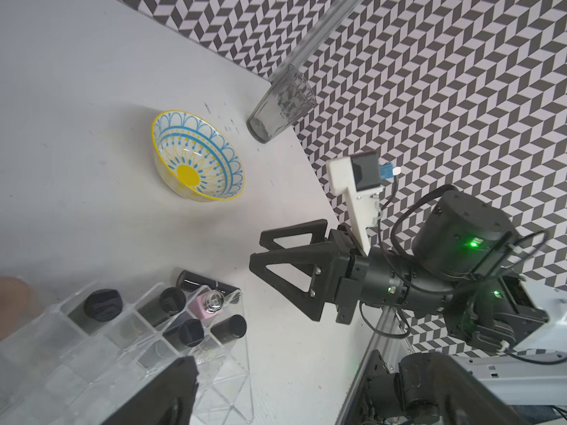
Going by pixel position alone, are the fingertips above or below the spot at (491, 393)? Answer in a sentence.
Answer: In the 2D image, the fingertips are above the spot at (491, 393).
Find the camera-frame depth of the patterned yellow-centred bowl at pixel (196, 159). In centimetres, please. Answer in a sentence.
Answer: The estimated depth of the patterned yellow-centred bowl from the camera is 35.4 centimetres.
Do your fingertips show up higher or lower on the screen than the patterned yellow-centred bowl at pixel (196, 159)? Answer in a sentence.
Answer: The fingertips are lower in the photo.
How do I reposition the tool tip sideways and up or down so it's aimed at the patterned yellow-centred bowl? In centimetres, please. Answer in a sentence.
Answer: Lining up the fingers on the patterned yellow-centred bowl means moving them 15.6 centimetres left and 0.8 centimetres up.
